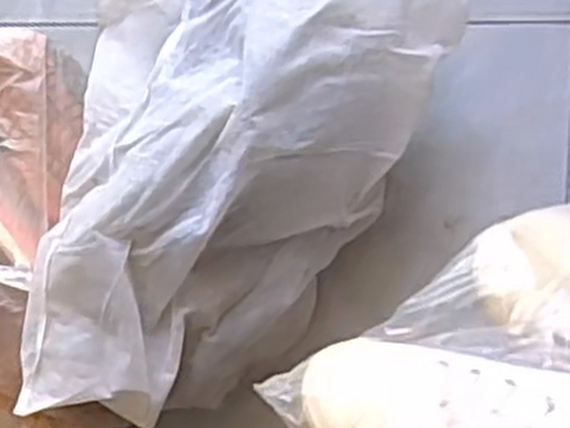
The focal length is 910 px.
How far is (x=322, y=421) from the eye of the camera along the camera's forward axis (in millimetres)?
480

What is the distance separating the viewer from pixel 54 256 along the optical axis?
1.836 feet

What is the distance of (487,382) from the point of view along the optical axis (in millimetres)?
471

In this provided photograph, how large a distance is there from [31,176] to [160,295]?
12.6 cm

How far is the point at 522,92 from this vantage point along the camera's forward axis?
0.67m

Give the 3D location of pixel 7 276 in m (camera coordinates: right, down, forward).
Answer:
(-0.187, 0.042, 0.596)

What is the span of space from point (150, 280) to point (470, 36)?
291 millimetres

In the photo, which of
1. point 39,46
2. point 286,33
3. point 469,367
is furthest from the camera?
point 39,46

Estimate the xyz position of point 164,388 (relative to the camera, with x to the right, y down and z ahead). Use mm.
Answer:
(-78, 113, 580)

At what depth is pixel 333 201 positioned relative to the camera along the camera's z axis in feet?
1.94

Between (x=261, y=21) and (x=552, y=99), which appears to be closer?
(x=261, y=21)

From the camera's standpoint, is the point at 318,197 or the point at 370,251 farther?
the point at 370,251

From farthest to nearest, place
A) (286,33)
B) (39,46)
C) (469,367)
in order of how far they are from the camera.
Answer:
(39,46) > (286,33) > (469,367)

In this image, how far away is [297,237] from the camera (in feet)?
2.02

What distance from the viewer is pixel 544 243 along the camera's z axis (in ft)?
1.67

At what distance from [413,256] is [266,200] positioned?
148 millimetres

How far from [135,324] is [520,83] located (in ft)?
1.06

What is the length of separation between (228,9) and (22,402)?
285 mm

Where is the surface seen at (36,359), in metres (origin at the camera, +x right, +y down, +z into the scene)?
(-0.158, 0.093, 0.565)

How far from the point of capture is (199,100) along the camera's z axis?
1.834 ft

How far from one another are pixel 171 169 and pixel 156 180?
1.1cm

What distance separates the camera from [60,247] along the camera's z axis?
55.7 cm

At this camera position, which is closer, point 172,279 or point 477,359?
point 477,359
